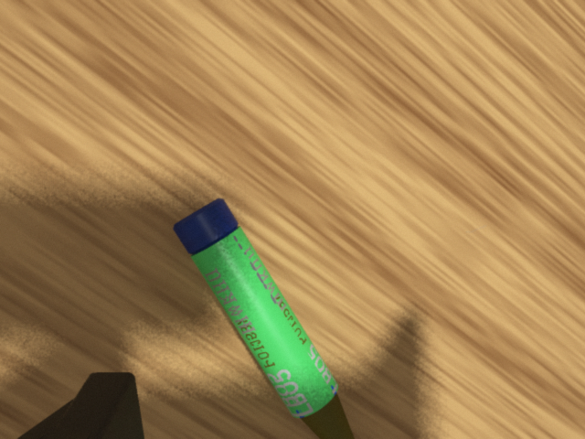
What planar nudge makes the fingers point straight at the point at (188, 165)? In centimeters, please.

left: 5.9 / up: 1.5

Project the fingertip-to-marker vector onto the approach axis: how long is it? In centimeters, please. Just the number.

7.4

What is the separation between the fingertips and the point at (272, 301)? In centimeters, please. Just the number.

8.6

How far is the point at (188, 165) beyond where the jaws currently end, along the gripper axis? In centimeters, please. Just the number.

10.0

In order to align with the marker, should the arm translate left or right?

left

